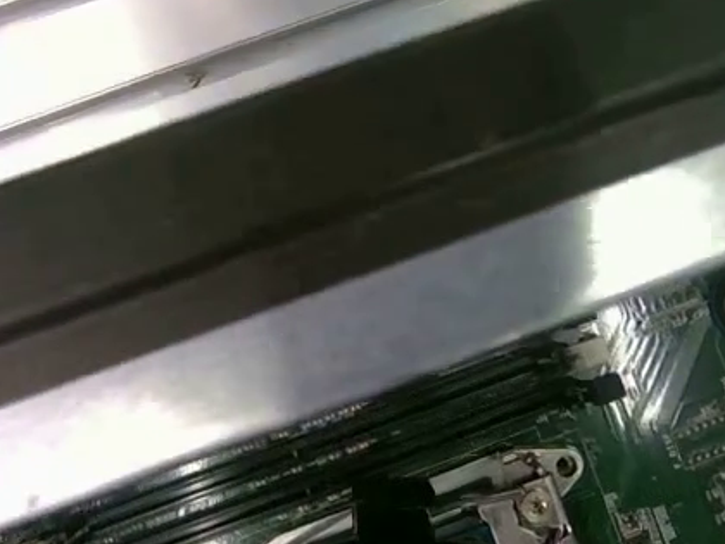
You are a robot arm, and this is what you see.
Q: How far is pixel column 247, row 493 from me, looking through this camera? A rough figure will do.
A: The depth is 19 centimetres.
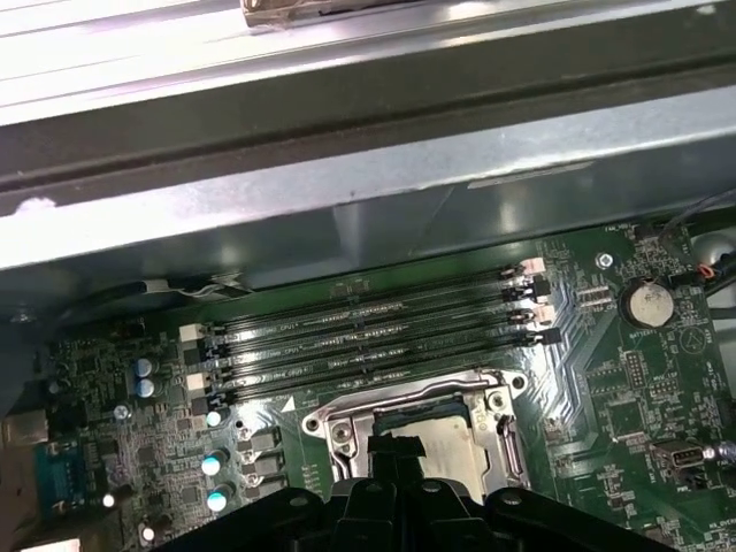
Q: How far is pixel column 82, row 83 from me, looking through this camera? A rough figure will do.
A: The depth is 24 centimetres.
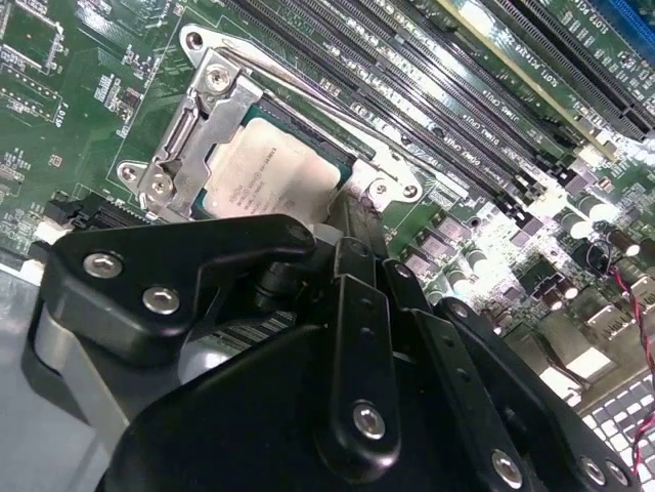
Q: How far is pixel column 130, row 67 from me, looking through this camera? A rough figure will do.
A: The depth is 14 centimetres.
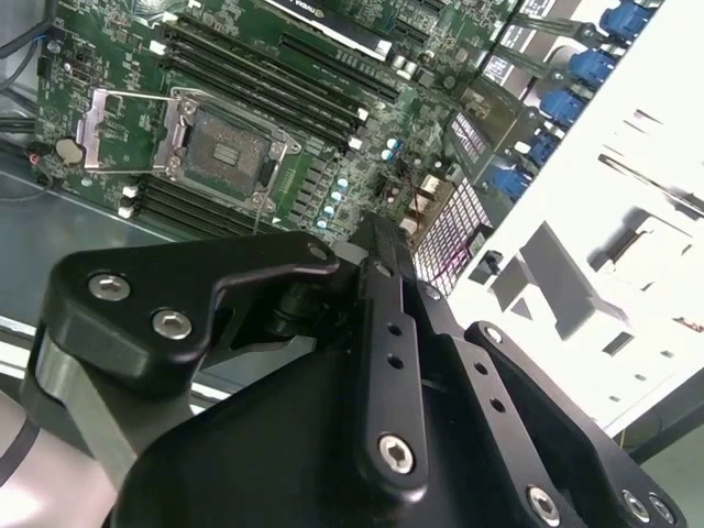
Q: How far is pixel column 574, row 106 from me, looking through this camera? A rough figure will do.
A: The depth is 19 centimetres.
